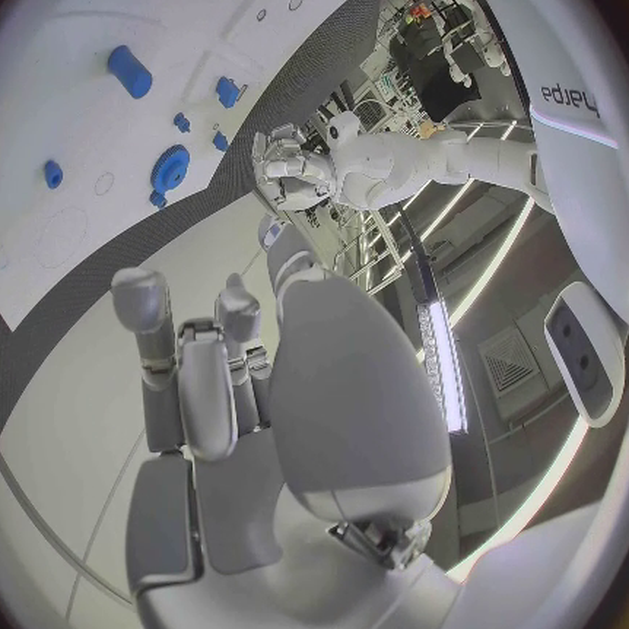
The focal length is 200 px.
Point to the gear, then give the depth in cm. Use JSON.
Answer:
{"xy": [172, 168], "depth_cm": 18.7}

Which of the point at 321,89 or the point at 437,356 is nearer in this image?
the point at 321,89

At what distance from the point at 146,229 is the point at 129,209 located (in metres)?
0.09

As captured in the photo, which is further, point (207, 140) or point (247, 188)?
point (247, 188)

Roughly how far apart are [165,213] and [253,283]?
970 mm

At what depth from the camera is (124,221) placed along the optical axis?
0.18 m

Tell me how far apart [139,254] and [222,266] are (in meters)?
0.88

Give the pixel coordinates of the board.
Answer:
[40, 251]

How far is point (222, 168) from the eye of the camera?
0.36m

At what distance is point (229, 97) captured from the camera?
0.16 metres

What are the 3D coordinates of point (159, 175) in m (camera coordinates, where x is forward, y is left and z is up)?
(0.177, 0.194, 0.142)

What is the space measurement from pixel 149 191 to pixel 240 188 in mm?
432

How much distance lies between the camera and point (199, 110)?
0.540 feet

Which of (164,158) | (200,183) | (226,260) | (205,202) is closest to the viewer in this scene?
(164,158)

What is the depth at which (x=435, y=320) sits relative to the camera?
624 millimetres

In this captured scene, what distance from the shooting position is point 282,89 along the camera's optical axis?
0.28 metres

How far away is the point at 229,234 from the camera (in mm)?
1161

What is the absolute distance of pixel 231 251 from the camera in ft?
3.81

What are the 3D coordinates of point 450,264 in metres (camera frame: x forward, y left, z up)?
(3.220, -2.573, 0.726)
